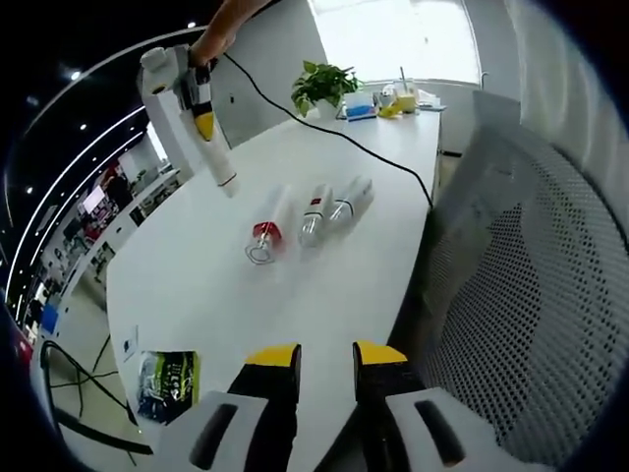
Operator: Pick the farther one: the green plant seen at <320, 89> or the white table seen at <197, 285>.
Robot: The green plant.
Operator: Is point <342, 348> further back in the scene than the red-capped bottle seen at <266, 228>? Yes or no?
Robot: No.
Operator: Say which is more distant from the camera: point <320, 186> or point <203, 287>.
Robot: Point <320, 186>.
